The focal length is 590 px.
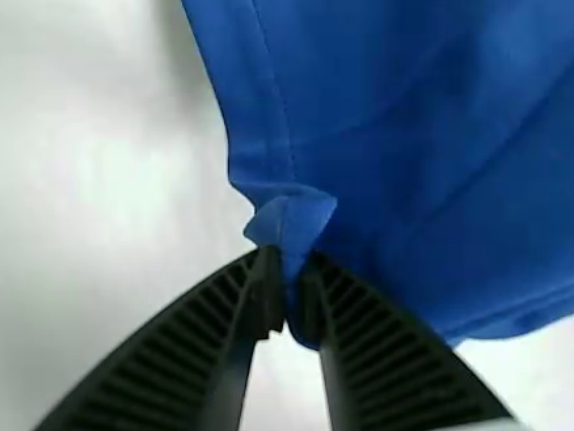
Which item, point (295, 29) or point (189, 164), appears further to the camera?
point (189, 164)

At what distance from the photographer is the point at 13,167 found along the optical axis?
0.211 m

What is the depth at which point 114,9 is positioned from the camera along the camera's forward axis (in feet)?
0.609

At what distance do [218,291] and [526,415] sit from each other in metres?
0.191

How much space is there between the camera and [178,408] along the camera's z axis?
90 millimetres

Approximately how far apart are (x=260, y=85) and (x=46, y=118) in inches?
3.07

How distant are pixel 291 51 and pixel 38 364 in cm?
16.7

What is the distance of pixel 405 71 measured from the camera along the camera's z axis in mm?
163

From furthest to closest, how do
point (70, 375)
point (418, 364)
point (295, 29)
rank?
point (70, 375)
point (295, 29)
point (418, 364)

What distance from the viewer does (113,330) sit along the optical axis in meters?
0.241

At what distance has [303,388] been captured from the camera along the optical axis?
0.818 feet

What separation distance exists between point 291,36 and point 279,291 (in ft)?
0.266

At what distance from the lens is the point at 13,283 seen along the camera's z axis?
233 millimetres

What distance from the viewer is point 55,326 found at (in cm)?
24.1

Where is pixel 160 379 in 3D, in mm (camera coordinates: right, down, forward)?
(-19, 25, 94)

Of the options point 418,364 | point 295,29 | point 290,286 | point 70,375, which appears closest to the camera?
point 418,364

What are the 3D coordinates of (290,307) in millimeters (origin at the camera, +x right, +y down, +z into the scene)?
(1, 20, 132)

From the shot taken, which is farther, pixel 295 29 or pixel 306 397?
pixel 306 397

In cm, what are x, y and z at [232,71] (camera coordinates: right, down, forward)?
(-1.6, -4.3, 17.4)

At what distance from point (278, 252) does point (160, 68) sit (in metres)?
0.093

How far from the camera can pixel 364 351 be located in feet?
0.328

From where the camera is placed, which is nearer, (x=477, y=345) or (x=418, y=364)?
(x=418, y=364)
